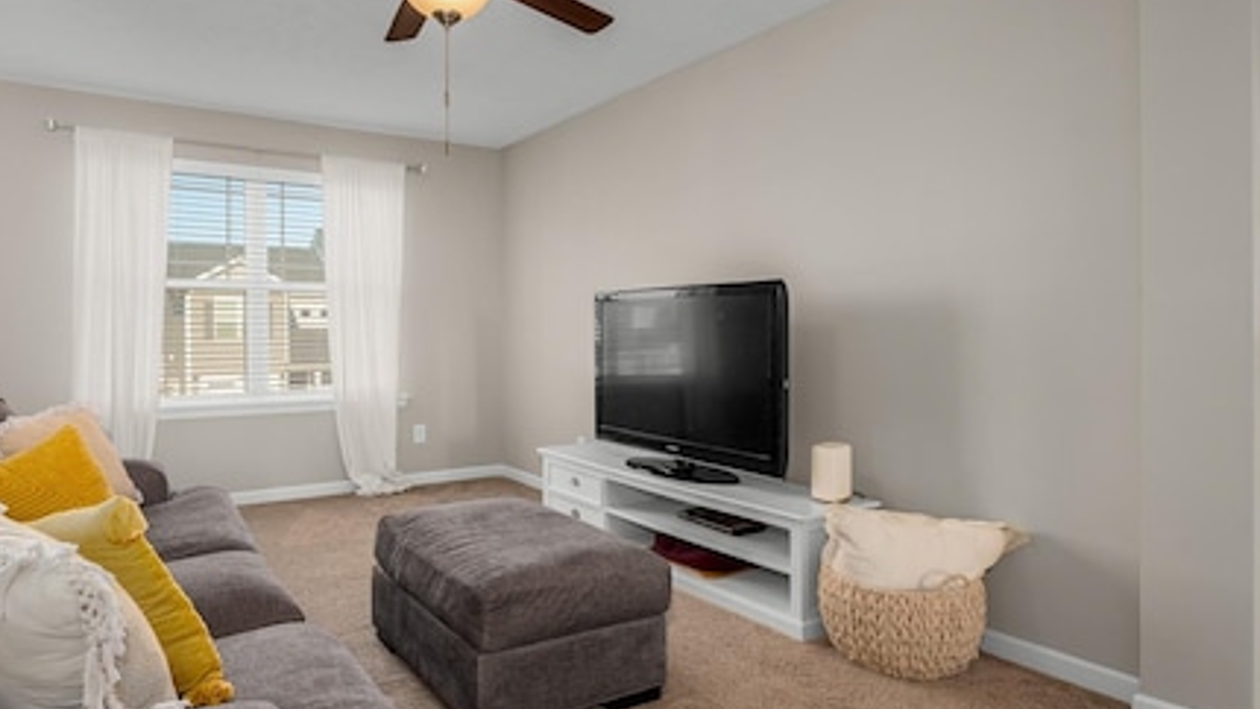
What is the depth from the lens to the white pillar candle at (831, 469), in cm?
281.8
